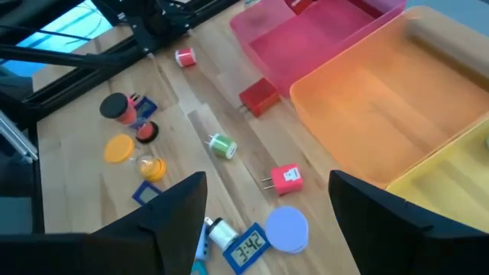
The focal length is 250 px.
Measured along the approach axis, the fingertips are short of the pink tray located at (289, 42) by 43.7 centimetres.
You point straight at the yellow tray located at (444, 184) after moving 24.5 centimetres right and 11.5 centimetres down.
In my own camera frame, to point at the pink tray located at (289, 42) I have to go up.
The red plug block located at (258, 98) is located 32.3 centimetres from the end effector's fingertips.
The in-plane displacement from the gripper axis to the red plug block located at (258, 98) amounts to 0.5 centimetres right and 3.0 centimetres down.
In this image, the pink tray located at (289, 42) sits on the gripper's right.
